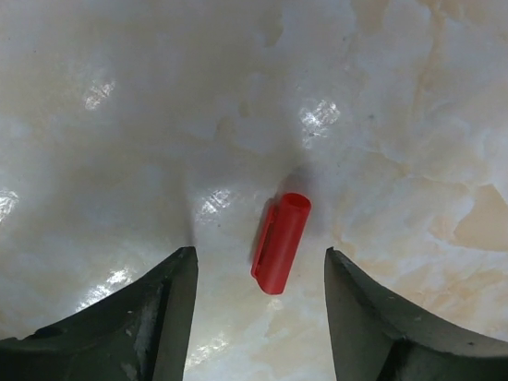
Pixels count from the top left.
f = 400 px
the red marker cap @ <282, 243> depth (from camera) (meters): 0.15
